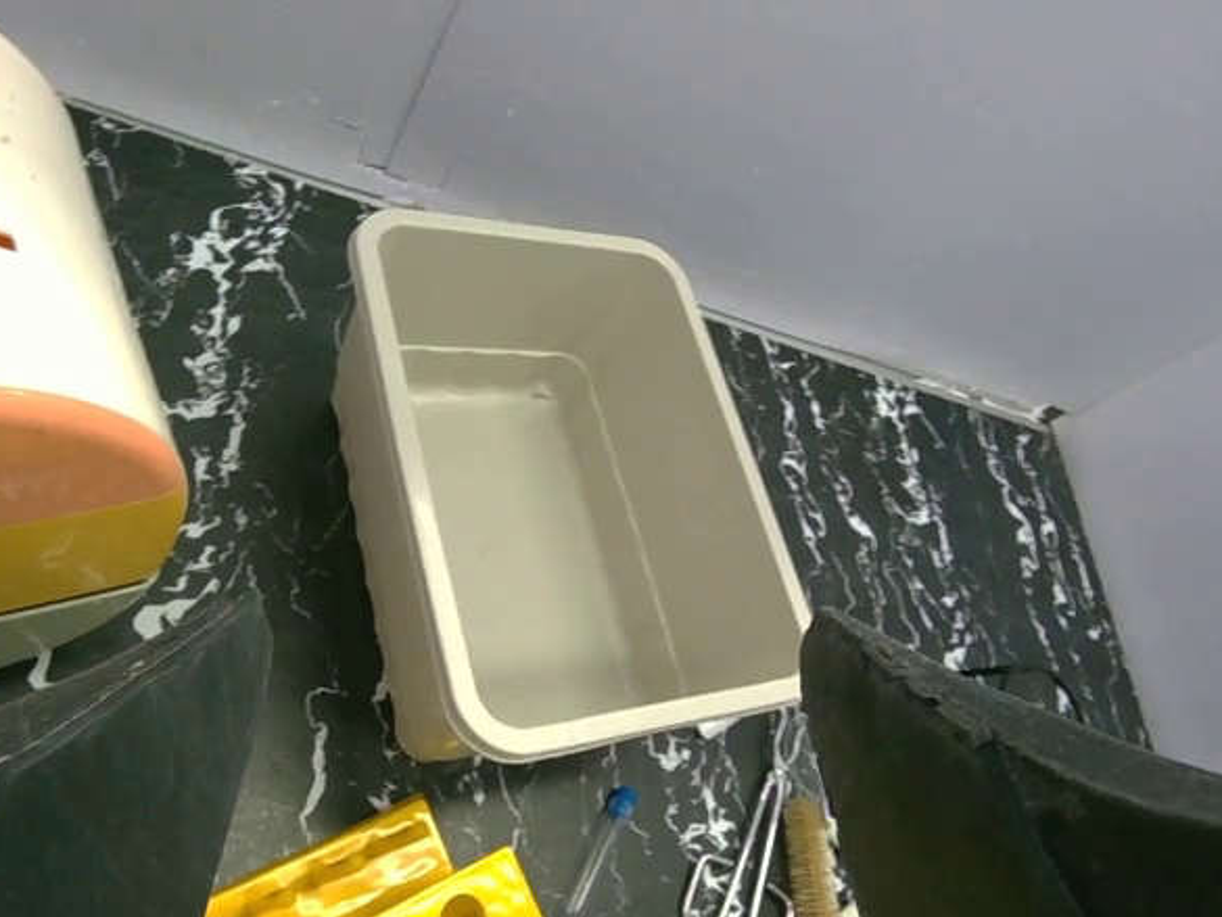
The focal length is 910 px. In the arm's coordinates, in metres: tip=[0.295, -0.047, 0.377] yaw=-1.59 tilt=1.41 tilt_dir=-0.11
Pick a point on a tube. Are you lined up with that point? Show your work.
Tube: at (602, 840)
Spot straight below the gripper: (191, 875)
Offset right in the picture ≈ 0.227 m
Offset up in the picture ≈ 0.032 m
Picture right, in the arm's axes = (cos(yaw), sin(yaw)) = (cos(-1.59), sin(-1.59)) = (-0.019, -1.000)
Picture up, in the arm's axes = (-sin(yaw), cos(yaw)) = (1.000, -0.019)
Move = offset right × picture right + offset up × picture up = 0.227 × (-0.019, -1.000) + 0.032 × (1.000, -0.019) = (0.028, -0.228) m
New position = tip + move = (0.295, -0.047) + (0.028, -0.228) = (0.323, -0.275) m
Distance to move = √(0.028² + (-0.228)²) = 0.230 m
Lined up (within 0.02 m)? 0.230 ≥ 0.02, so no
